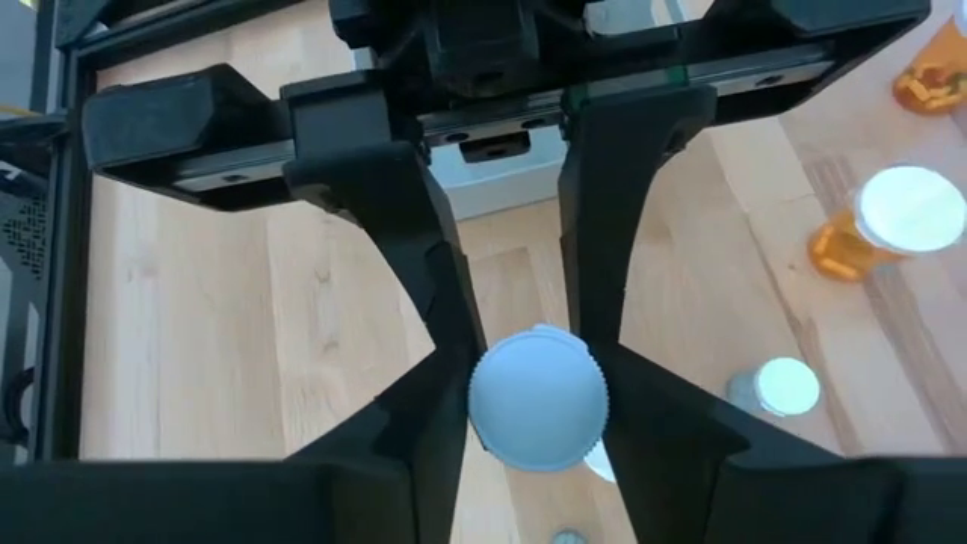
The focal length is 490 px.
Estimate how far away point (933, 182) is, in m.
0.24
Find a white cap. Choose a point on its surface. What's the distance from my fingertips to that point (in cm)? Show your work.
Where the fingertips would meet: at (532, 362), depth ~ 11.0 cm
White cap: at (538, 387), depth ~ 9.1 cm
Forward = object depth - fingertip depth = 9.1 - 11.0 = -1.9 cm
Right of the fingertips ~ -0.1 cm
Down from the fingertips ~ 0.2 cm
Distance = sqrt(forward**2 + right**2 + down**2) = sqrt((-1.9)**2 + (-0.1)**2 + 0.2**2) = 1.9 cm
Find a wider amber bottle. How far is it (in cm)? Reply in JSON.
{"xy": [931, 82], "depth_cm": 30.1}
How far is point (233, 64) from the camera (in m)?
0.43
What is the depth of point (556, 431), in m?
0.09
